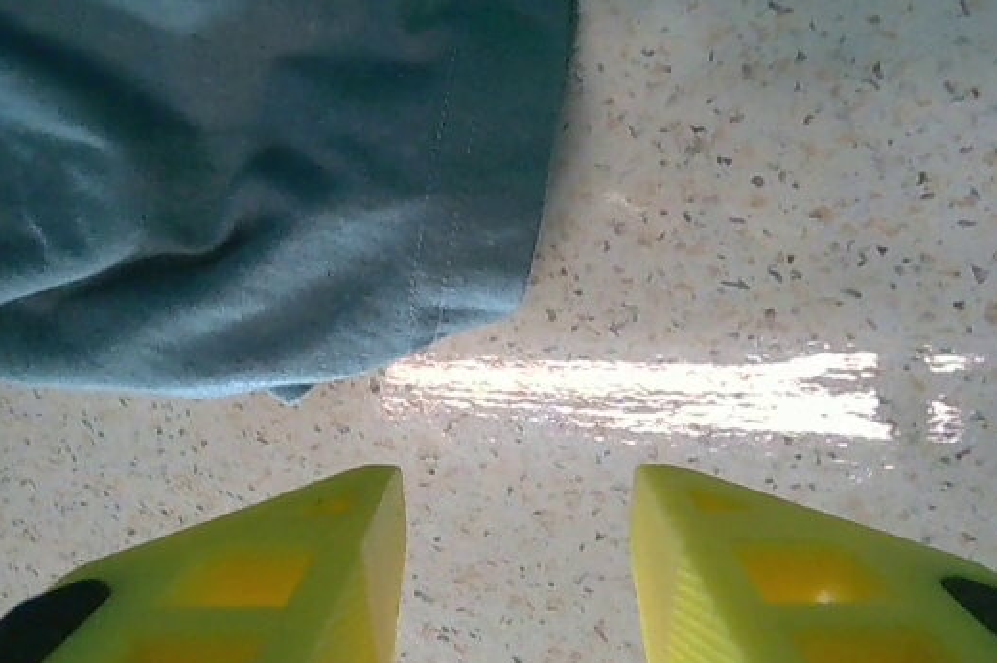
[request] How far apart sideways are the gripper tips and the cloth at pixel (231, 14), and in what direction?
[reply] 2.5 inches to the left
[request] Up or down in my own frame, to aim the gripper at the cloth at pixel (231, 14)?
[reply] up
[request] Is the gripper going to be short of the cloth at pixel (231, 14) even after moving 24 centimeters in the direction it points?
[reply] no
